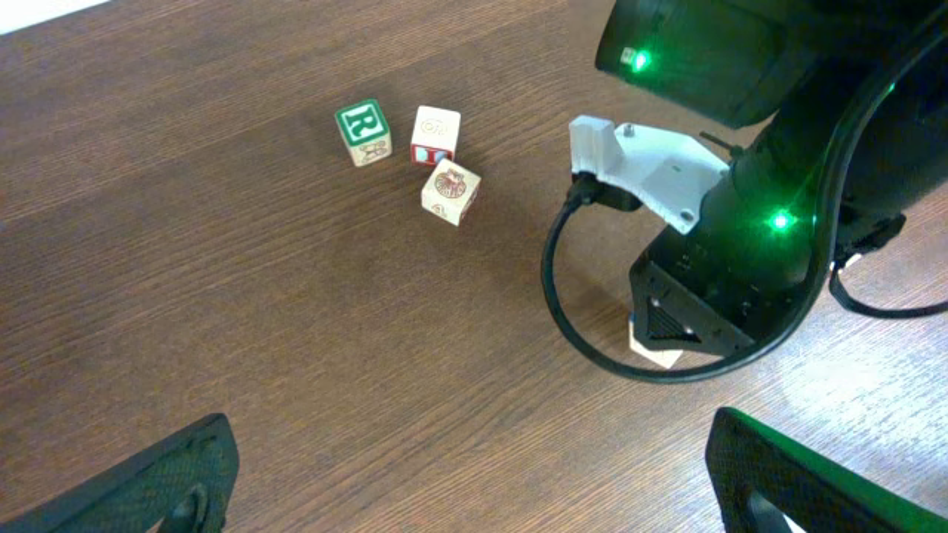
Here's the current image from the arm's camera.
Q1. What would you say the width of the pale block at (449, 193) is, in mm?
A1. ~33 millimeters.

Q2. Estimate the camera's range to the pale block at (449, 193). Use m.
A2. ~0.322 meters.

